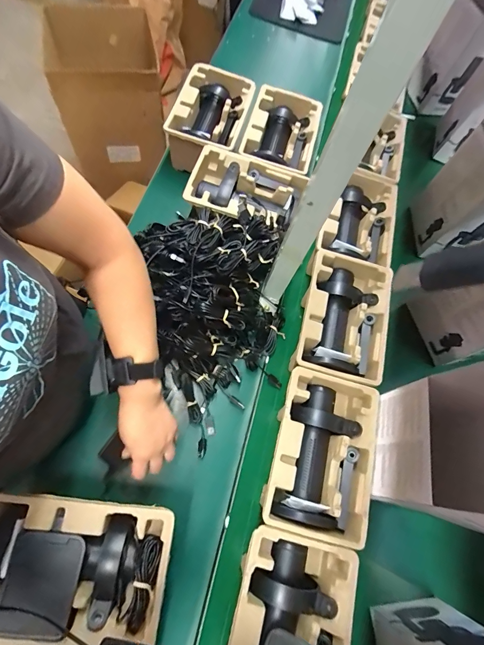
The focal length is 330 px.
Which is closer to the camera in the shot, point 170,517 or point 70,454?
point 170,517

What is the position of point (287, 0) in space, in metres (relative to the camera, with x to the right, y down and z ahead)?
(0.145, -1.024, 1.063)

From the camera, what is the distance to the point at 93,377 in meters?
0.432

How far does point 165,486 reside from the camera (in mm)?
537

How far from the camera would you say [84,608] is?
0.391 meters

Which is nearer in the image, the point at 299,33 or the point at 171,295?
the point at 171,295

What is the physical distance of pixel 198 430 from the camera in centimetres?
57.9

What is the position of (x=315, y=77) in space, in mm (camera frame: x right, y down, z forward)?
(235, -787, 1071)

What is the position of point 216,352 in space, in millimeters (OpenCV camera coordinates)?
(-43, 51, 561)

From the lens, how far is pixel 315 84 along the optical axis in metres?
1.077

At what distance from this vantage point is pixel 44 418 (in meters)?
0.421

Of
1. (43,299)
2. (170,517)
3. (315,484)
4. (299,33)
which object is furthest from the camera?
(299,33)

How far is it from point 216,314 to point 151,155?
3.388 ft

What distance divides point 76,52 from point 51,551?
1.816 meters

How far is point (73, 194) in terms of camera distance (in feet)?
1.050

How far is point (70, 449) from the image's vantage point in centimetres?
52.5

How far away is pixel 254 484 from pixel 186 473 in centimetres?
13.0

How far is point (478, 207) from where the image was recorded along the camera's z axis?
63.7 cm

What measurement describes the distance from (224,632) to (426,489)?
0.369 meters

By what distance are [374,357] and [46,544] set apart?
528mm

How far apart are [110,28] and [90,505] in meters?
1.669

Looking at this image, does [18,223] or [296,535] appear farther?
[296,535]

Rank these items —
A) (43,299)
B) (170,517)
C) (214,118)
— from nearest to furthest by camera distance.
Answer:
1. (43,299)
2. (170,517)
3. (214,118)
